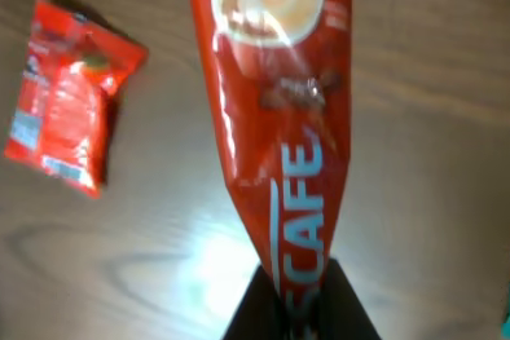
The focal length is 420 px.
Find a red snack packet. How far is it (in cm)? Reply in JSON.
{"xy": [82, 60], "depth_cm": 38.7}
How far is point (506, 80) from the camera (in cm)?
36.7
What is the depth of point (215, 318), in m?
0.43
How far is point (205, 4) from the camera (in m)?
0.07
